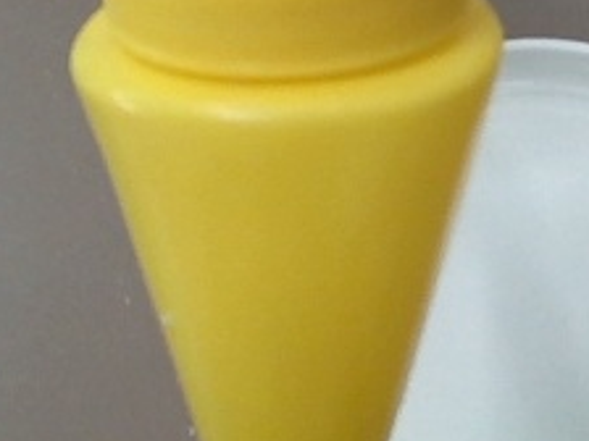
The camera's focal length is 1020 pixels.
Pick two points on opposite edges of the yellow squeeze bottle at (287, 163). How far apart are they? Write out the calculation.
True size ≈ 3.7 cm
Edges: (91, 117), (452, 202)
Apparent size = √((452 − 91)² + (202 − 117)²) = 371 px
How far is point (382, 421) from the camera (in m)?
0.113
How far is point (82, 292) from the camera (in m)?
0.424
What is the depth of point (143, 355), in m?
0.410
